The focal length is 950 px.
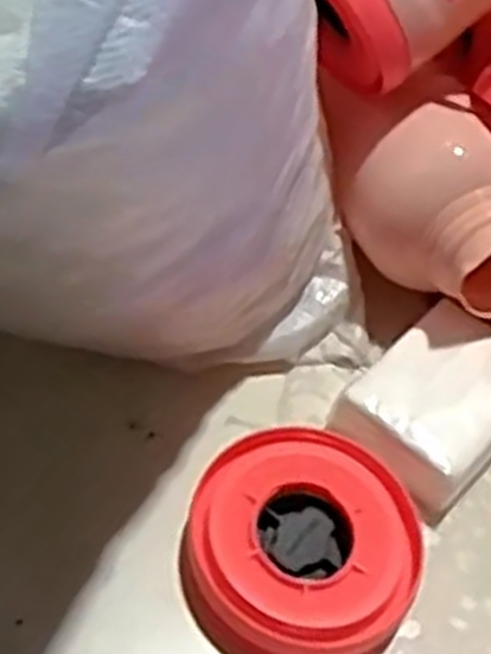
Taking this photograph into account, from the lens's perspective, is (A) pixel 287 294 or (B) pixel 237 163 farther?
(A) pixel 287 294

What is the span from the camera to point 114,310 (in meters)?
0.517

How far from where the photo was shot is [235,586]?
1.807 ft

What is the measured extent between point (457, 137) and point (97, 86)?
1.302 ft

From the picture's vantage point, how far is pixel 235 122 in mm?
431

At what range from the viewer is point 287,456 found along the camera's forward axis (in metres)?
0.600

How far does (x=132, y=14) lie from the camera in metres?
0.286

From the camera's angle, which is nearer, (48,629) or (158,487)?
(48,629)

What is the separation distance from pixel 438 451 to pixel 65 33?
1.325 ft

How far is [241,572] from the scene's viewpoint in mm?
557

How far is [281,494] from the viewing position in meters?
0.595

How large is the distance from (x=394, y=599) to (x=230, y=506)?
101 millimetres

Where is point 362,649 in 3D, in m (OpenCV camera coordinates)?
(0.062, 0.176, 0.571)

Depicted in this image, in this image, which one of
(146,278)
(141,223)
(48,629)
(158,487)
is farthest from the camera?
(158,487)

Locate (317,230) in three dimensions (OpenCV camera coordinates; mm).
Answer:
(47, -65, 648)

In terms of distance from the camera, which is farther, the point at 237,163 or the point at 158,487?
the point at 158,487

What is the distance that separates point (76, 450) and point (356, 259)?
0.772 ft

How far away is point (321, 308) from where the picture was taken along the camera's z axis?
26.52 inches

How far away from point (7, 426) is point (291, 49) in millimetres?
327

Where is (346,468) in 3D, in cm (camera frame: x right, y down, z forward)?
(5.8, 8.2, 59.9)

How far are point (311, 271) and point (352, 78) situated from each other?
13.2cm

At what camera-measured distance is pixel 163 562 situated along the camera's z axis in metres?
0.598

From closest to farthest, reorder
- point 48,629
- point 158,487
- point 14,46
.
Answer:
point 14,46, point 48,629, point 158,487
